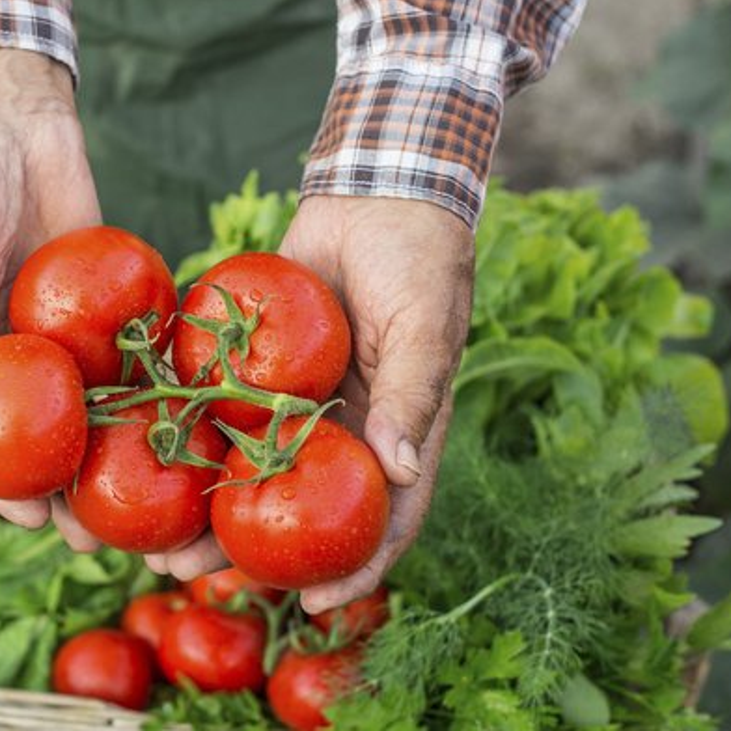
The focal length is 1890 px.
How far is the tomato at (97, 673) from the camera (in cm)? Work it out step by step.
Edge pixels: (51, 668), (154, 668)
True span ≈ 5.4 cm
Apparent span = 154 - 51 = 103 px
Distance = focal length * true span / apparent span = 1890 * 5.4 / 103 = 99.1 cm
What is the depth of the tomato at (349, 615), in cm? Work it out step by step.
Edge pixels: (312, 624), (388, 590)
True span ≈ 4.2 cm
Apparent span = sqrt((388 - 312)^2 + (624 - 590)^2) = 83 px
Distance = focal length * true span / apparent span = 1890 * 4.2 / 83 = 95.6 cm
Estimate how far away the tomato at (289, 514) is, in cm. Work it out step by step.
Edge pixels: (209, 501), (390, 500)
True span ≈ 7.4 cm
Apparent span = sqrt((390 - 209)^2 + (501 - 500)^2) = 181 px
Distance = focal length * true span / apparent span = 1890 * 7.4 / 181 = 77.3 cm
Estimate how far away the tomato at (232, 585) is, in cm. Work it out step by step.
Edge pixels: (189, 596), (282, 593)
True span ≈ 4.8 cm
Apparent span = sqrt((282 - 189)^2 + (596 - 593)^2) = 93 px
Distance = focal length * true span / apparent span = 1890 * 4.8 / 93 = 97.5 cm
